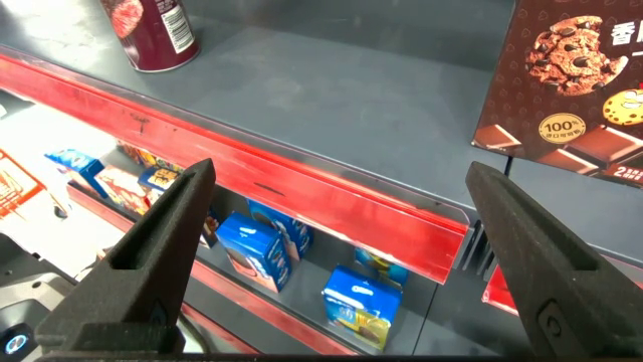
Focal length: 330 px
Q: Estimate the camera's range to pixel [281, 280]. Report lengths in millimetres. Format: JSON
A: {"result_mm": 557}
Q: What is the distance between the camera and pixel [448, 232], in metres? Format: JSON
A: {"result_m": 0.182}
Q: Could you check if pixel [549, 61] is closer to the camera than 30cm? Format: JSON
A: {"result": true}
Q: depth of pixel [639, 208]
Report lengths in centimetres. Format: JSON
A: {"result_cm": 17.0}
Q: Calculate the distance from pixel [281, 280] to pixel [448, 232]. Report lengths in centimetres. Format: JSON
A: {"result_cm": 42.2}
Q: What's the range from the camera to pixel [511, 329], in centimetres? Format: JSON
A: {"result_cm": 51.2}
